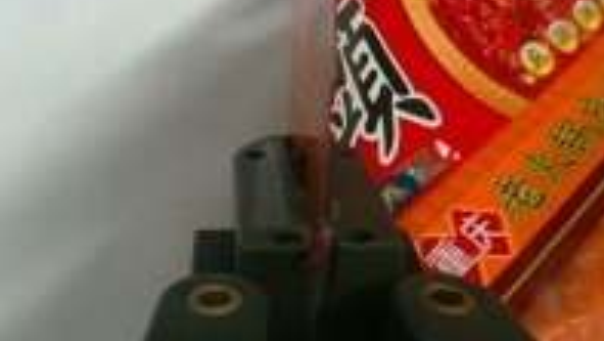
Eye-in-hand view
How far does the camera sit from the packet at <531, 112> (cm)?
13.8
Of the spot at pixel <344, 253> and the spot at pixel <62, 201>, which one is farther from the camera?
spot at pixel <62, 201>
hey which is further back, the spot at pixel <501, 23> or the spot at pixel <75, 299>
spot at pixel <501, 23>
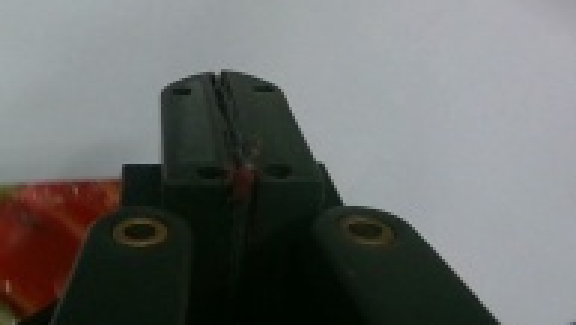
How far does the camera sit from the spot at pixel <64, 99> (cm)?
16.4
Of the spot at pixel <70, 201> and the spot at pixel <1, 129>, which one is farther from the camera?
spot at pixel <1, 129>
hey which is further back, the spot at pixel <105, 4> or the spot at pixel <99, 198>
spot at pixel <105, 4>
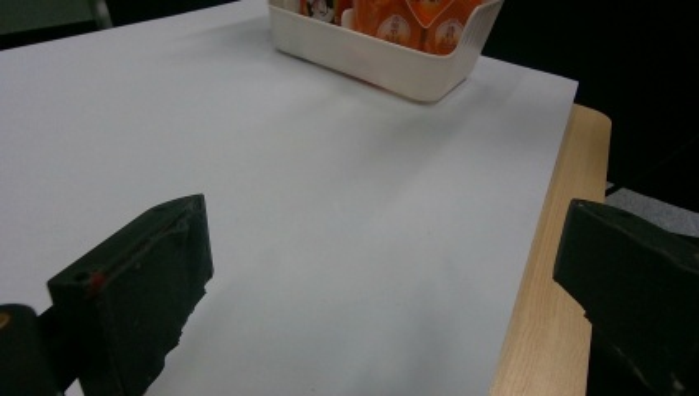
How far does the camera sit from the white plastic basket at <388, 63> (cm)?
34.6
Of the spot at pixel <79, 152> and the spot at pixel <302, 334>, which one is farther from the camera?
spot at pixel <79, 152>
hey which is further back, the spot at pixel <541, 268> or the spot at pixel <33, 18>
spot at pixel <33, 18>
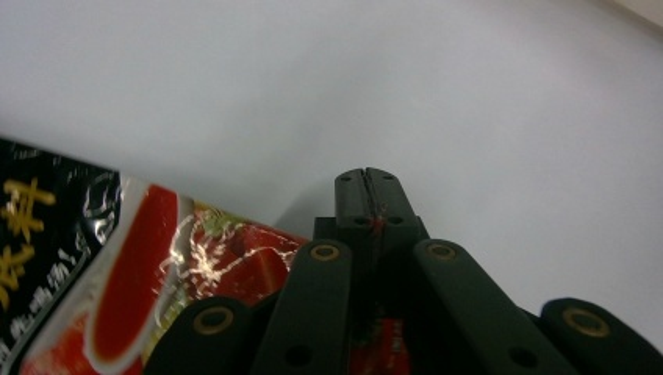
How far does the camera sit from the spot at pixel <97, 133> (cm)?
13.6
